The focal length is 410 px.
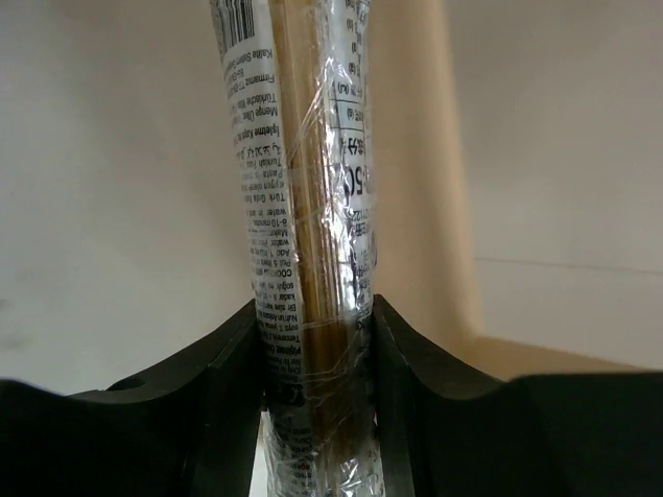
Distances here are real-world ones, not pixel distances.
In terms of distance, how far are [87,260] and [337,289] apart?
0.30 m

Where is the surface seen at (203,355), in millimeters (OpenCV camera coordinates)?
(-28, 24, 91)

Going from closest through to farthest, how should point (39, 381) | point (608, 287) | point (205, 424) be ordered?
point (205, 424) < point (39, 381) < point (608, 287)

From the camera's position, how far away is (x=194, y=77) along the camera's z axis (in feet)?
1.31

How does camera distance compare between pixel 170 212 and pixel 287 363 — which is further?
pixel 170 212

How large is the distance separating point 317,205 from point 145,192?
313 mm

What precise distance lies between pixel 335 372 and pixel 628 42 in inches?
17.09

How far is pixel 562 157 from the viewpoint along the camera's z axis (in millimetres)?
480

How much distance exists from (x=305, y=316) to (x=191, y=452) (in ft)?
0.16

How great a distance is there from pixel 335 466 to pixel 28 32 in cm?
36.0

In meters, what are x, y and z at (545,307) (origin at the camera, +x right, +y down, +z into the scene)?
(0.298, 0.082, 0.569)

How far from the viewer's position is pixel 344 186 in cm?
10.9

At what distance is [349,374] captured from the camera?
0.12 m

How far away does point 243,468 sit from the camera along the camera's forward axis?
10.2 centimetres

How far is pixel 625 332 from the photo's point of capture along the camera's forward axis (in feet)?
1.64

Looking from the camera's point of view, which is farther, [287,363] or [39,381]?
[39,381]

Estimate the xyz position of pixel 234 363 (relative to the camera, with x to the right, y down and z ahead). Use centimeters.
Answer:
(-2.2, 2.6, 9.4)

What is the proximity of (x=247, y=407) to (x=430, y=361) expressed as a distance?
0.05 m

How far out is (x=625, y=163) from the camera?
44.7 cm

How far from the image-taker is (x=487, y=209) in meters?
0.59

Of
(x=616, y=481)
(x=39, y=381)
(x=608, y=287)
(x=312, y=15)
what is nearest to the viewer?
(x=616, y=481)

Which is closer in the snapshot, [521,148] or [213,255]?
[213,255]

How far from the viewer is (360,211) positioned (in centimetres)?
11.2
